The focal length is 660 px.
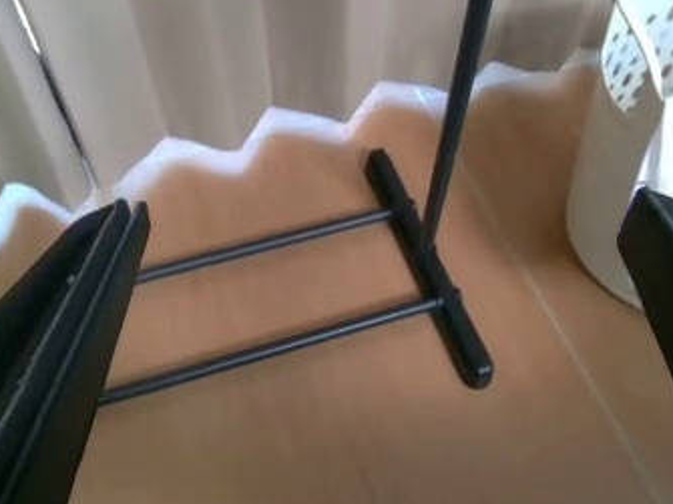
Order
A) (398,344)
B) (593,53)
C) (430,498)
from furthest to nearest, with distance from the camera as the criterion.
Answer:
(593,53) → (398,344) → (430,498)

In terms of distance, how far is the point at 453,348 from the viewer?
0.891 m

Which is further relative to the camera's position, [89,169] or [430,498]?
[89,169]

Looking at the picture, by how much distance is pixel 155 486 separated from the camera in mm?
795

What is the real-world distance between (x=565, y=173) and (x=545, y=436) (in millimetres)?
455

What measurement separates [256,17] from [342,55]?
0.140 metres

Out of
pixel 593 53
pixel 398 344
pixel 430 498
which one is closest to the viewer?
pixel 430 498

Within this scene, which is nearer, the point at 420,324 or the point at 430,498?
the point at 430,498

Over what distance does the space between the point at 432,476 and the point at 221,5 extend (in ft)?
2.131

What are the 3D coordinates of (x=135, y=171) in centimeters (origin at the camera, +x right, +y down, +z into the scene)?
(-32.5, -13.1, 106.8)

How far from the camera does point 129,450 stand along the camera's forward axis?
0.820 m

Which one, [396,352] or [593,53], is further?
[593,53]

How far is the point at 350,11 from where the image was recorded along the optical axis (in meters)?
0.916

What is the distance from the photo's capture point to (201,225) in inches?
39.96

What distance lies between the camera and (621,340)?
914mm

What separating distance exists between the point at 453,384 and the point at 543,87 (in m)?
0.622

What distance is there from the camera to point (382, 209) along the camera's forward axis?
101.0 centimetres

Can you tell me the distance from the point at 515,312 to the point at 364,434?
0.926 feet

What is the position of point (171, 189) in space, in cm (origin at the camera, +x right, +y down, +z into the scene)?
(-26.3, -10.1, 105.6)

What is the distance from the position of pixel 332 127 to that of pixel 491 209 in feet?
0.995

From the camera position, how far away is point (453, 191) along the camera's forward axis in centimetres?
106.1

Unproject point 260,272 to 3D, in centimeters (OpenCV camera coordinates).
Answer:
(-11.1, 2.9, 97.0)

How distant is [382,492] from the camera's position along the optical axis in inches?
31.29
